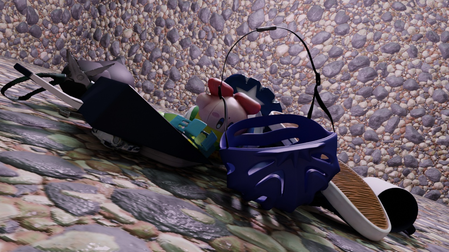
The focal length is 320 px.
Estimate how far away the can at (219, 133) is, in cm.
61.1
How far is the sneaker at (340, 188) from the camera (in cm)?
56.1
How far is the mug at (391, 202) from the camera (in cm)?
59.6
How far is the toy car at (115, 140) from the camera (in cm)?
47.5
